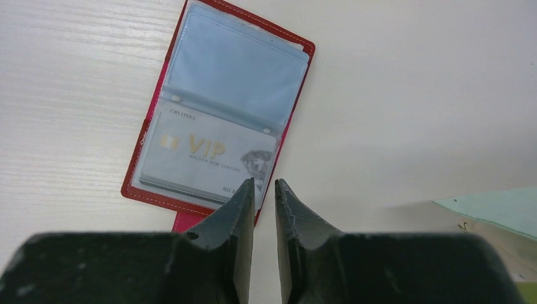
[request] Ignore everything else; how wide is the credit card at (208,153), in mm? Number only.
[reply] 60
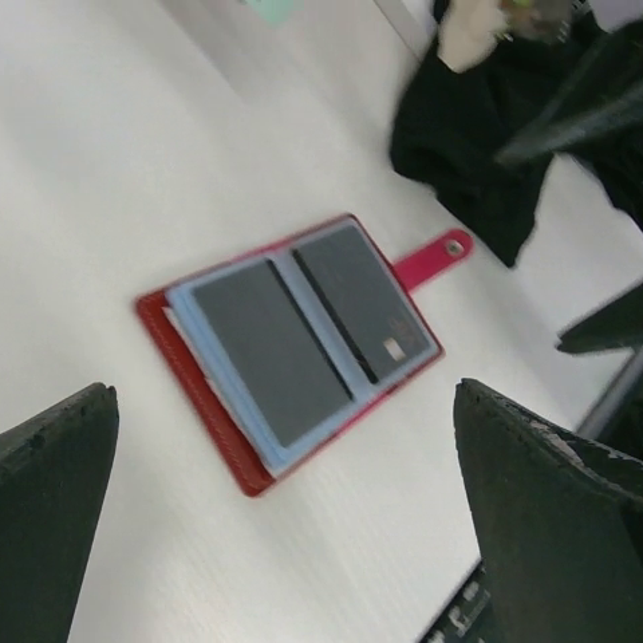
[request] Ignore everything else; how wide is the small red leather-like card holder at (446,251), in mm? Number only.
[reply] 100
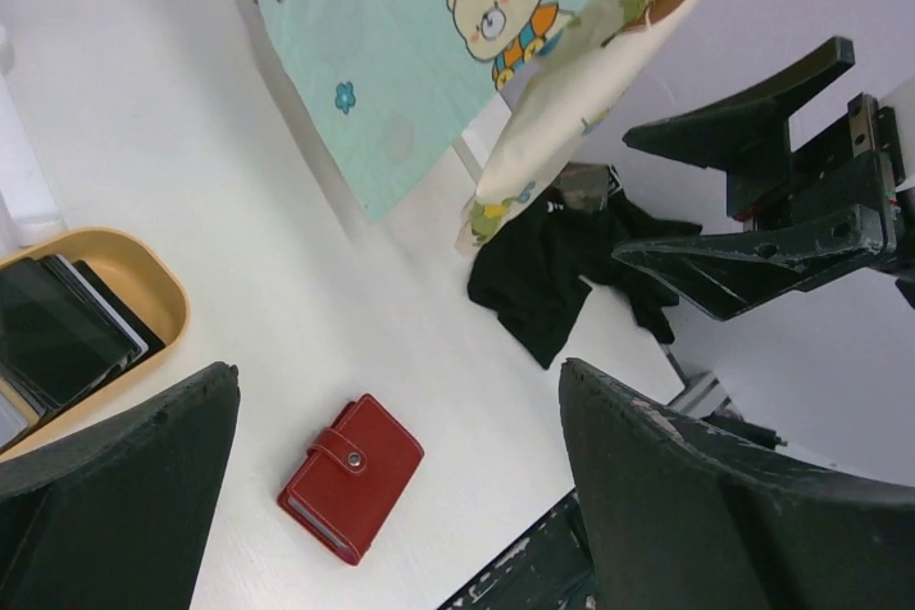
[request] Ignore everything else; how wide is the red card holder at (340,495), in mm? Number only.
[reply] 76
